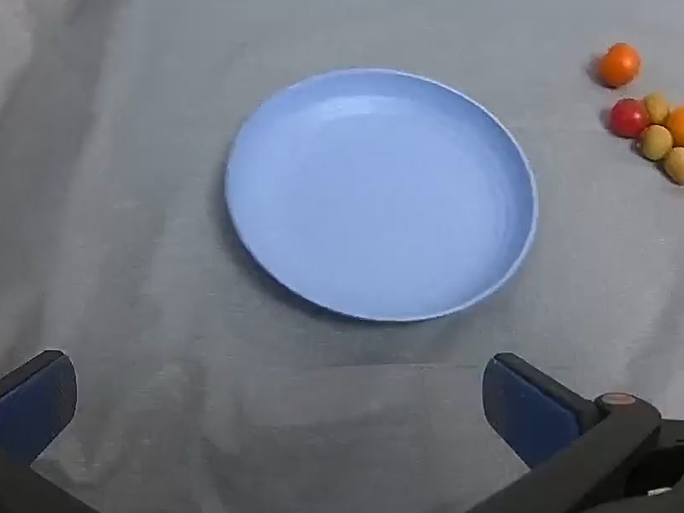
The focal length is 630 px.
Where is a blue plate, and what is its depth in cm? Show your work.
Location: (378, 193)
Opposite edges: (234, 146), (529, 244)
Size in the image = √((529 - 234)² + (244 - 146)²) = 311 px
True size ≈ 19.9 cm
Depth = focal length · true size / size in the image = 630 · 19.9 / 311 = 40.3 cm
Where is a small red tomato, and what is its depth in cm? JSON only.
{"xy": [627, 116], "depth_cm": 42.9}
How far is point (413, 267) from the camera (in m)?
0.375
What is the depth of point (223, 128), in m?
0.449
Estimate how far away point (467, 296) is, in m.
0.356
